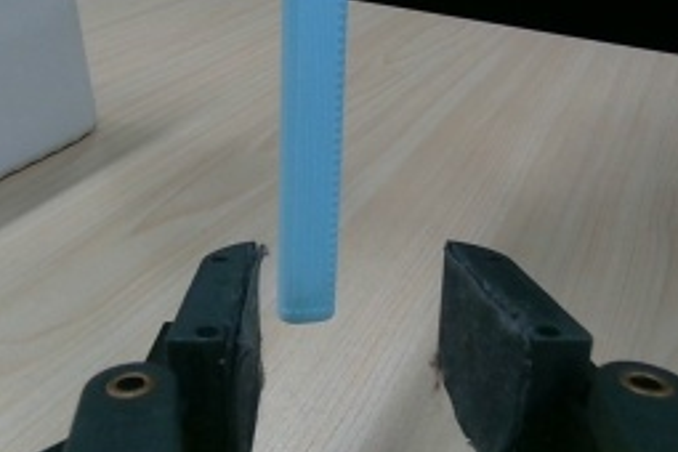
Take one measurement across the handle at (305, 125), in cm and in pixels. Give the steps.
True size ≈ 1.1 cm
Edge pixels: (282, 125), (341, 126)
Size in pixels = √((341 - 282)² + (126 - 125)²) = 59 px
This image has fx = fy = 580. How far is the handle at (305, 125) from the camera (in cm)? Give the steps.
Depth = focal length × true size / size in pixels = 580 × 1.1 / 59 = 10.8 cm
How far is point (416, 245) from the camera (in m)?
0.23
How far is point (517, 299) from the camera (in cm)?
8.2
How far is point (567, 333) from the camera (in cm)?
7.3
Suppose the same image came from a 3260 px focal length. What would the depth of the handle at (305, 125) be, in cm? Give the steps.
Depth = focal length × true size / size in pixels = 3260 × 1.1 / 59 = 60.8 cm
